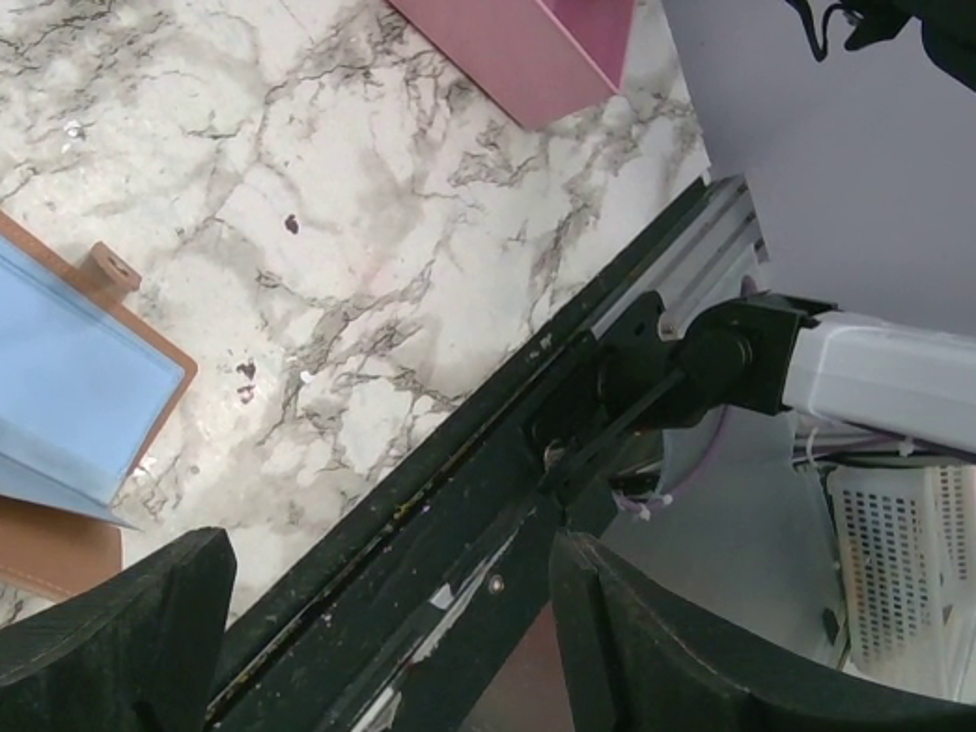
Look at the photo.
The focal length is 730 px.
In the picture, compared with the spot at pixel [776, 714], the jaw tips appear higher.
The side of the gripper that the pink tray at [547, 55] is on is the right.
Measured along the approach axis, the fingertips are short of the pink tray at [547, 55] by 35.4 cm.
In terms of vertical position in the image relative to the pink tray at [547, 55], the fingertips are further down.
